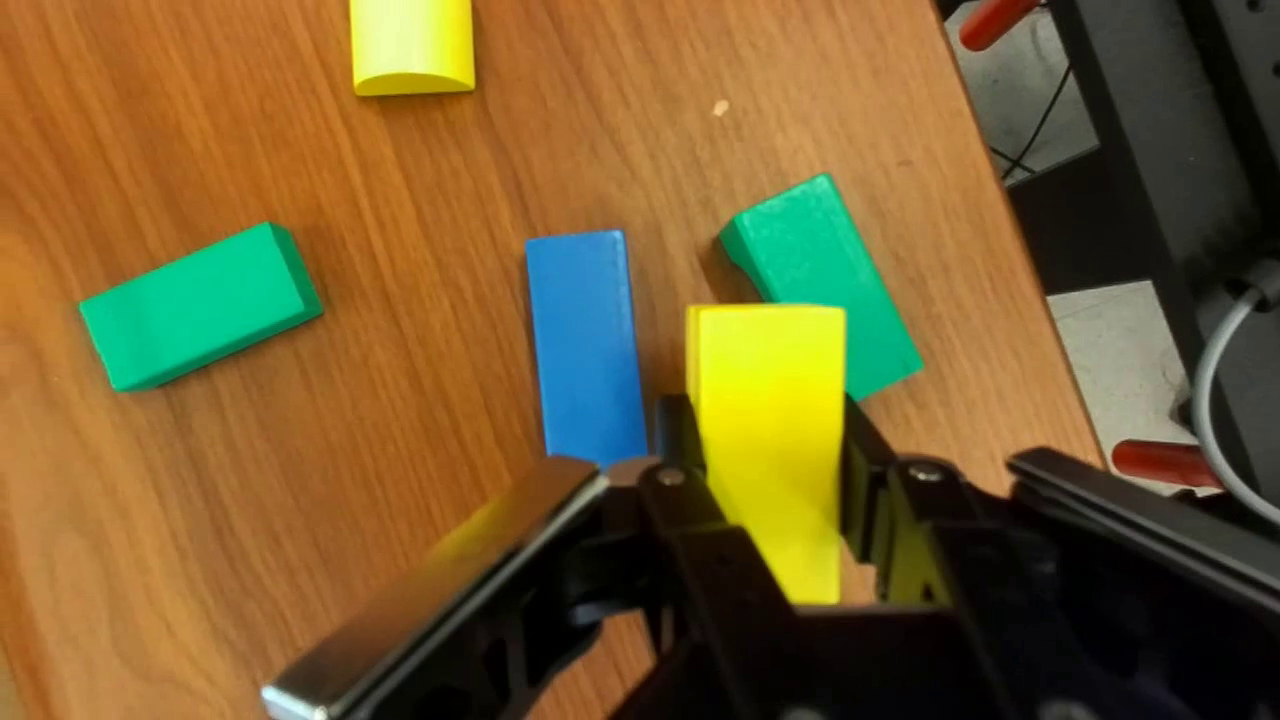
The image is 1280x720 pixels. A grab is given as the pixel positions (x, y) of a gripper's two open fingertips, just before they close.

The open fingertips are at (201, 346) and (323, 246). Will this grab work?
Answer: No

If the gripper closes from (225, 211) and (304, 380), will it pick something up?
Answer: Yes

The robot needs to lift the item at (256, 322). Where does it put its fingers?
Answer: [[192, 236], [258, 388]]

